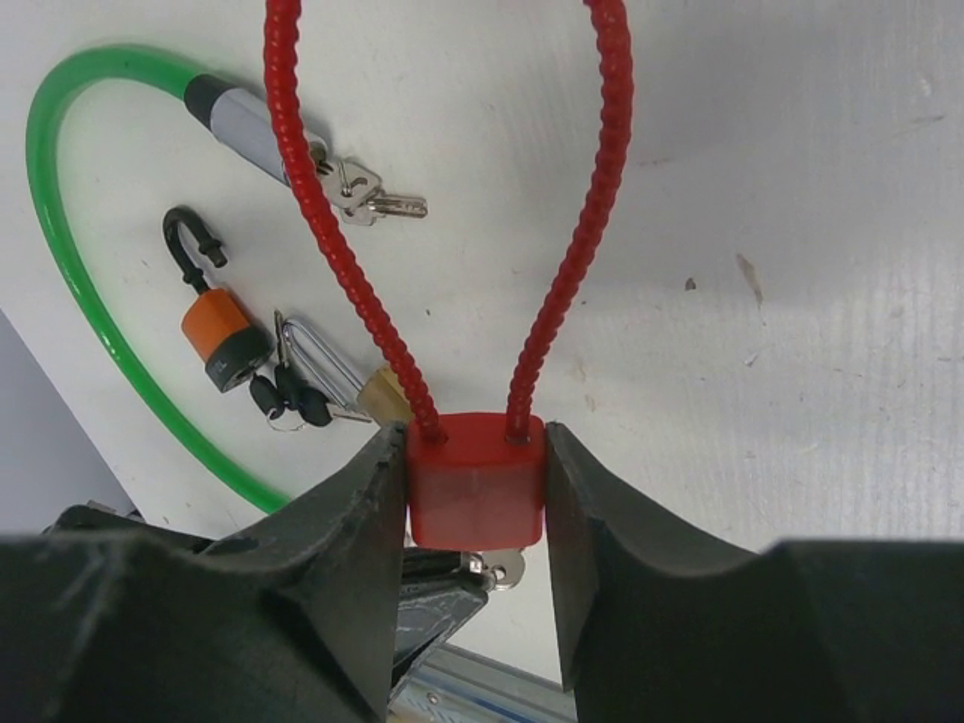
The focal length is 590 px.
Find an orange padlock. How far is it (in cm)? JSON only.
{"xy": [229, 342], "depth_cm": 28.9}
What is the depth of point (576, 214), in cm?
17.8
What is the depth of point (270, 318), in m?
0.29
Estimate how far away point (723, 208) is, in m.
0.15
